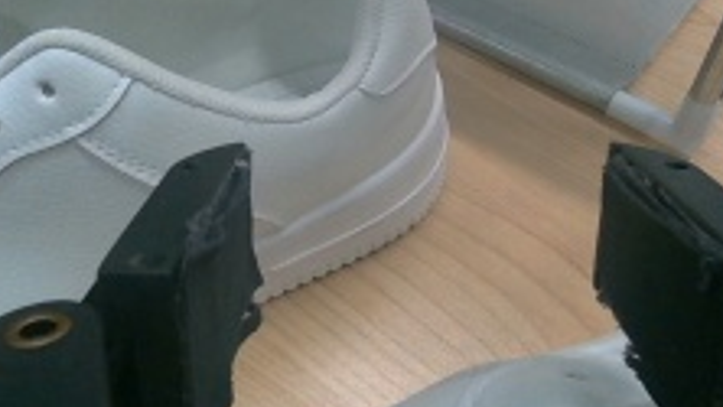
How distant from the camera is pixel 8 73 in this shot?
0.159m

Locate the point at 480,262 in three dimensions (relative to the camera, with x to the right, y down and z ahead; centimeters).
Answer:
(4.0, 1.9, 24.1)

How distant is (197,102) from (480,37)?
16.3cm

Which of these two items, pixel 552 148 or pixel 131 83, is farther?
pixel 552 148

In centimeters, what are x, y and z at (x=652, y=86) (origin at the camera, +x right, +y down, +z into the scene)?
(11.8, -4.8, 28.3)

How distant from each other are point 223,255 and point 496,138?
0.202m

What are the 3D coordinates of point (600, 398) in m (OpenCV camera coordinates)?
(0.034, 0.028, 0.103)

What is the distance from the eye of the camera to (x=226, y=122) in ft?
0.576

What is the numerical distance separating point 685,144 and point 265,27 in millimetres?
160

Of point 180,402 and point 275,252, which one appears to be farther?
point 275,252

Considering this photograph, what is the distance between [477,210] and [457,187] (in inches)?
0.48

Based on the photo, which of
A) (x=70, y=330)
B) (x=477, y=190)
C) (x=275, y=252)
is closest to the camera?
(x=70, y=330)

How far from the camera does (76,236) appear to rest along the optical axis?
17.5 cm

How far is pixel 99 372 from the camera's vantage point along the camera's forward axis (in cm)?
6.2

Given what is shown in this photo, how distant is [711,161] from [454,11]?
12.5cm

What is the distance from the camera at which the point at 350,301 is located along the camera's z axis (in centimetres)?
23.5

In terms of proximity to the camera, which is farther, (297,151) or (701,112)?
(701,112)

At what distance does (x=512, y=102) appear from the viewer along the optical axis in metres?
0.283

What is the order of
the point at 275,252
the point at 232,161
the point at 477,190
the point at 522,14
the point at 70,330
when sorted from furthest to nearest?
the point at 522,14 > the point at 477,190 > the point at 275,252 > the point at 232,161 > the point at 70,330

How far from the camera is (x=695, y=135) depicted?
25.8 centimetres

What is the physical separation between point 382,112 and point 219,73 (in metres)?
0.076

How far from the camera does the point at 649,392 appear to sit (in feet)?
0.310

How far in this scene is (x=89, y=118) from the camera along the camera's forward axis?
0.532 feet
